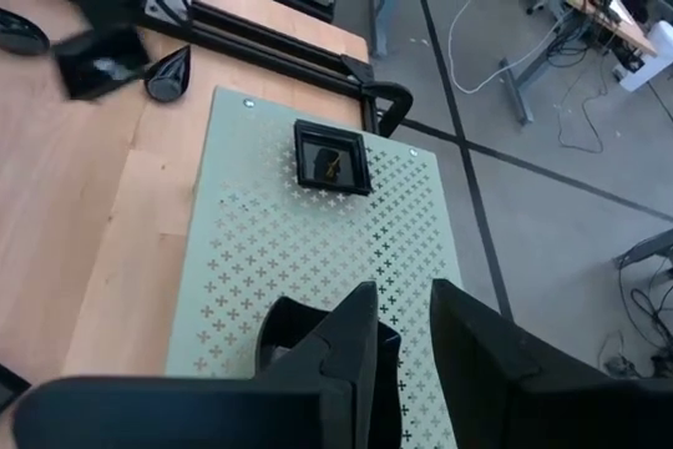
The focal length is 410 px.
To be level with the square glossy black mini plate at (329,147), the gripper must still advance 10 in.
Aligning the TCP with the square glossy black mini plate at (329,147) requires a shift to the left.
